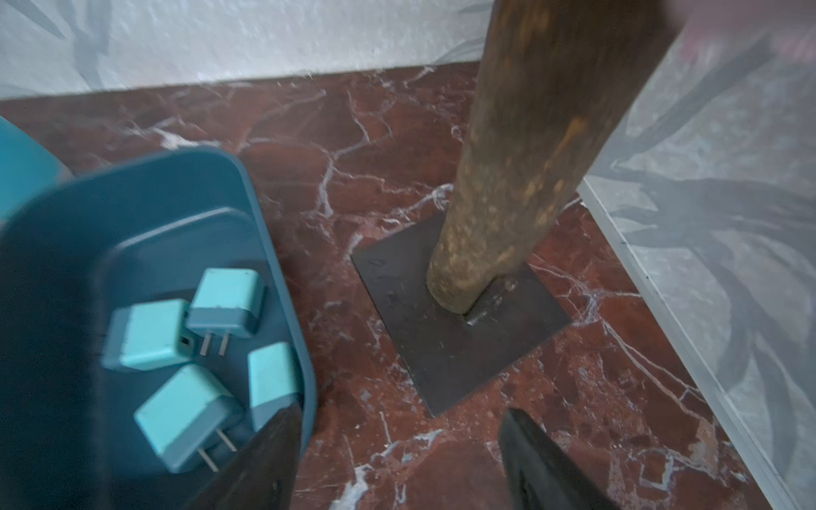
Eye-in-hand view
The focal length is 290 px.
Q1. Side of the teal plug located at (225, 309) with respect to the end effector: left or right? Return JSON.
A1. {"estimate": "left"}

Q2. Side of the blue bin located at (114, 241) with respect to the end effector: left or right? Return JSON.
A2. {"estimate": "left"}

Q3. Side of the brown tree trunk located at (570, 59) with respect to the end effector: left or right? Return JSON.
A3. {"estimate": "right"}

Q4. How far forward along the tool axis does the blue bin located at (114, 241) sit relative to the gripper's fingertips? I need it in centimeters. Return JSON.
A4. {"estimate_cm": 16.4}

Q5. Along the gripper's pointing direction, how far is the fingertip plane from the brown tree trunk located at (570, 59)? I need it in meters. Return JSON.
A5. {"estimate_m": 0.029}

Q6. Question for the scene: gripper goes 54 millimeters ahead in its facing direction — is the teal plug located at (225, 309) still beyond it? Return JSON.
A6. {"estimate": true}

